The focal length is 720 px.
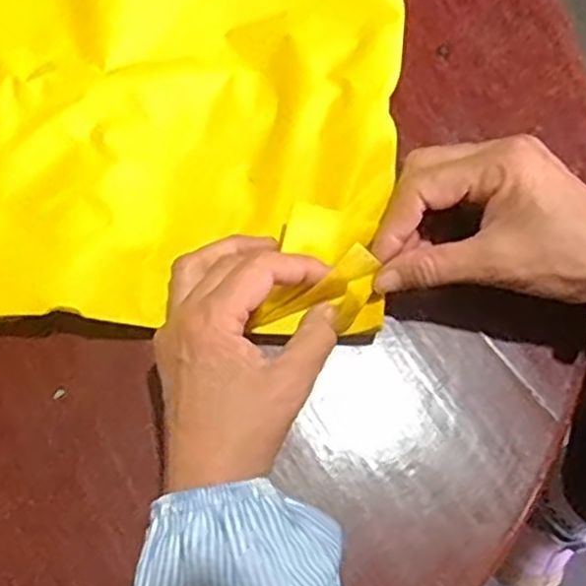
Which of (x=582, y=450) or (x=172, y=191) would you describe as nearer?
(x=172, y=191)

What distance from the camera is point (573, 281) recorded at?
362 millimetres

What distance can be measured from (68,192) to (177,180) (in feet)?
0.207

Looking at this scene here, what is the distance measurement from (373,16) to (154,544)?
1.055ft

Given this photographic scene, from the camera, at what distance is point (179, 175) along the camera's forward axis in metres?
0.422

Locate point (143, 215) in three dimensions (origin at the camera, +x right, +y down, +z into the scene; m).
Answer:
(-0.086, -0.043, 0.413)

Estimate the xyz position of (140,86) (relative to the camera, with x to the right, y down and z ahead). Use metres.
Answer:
(-0.092, -0.122, 0.439)

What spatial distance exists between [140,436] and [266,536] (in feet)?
0.372

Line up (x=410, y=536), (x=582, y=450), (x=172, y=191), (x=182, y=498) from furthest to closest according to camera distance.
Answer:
(x=582, y=450)
(x=172, y=191)
(x=410, y=536)
(x=182, y=498)

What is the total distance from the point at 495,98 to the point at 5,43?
0.974 feet

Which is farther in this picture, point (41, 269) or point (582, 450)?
point (582, 450)

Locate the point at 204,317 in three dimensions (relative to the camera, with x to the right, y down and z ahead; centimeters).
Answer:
(-4.2, 1.2, 33.8)

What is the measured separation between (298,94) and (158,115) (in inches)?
3.28

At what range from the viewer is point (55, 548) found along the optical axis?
37.2 centimetres

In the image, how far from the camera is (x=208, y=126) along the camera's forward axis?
430 mm

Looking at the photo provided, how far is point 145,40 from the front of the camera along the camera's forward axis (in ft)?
1.478

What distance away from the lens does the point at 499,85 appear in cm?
46.8

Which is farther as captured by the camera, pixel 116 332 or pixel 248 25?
pixel 248 25

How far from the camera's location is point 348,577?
375mm

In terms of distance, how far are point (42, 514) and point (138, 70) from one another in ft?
0.873

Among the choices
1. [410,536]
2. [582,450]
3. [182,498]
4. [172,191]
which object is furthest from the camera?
[582,450]

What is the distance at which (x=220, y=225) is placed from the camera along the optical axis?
0.417m

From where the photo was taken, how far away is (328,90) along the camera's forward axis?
1.414 feet
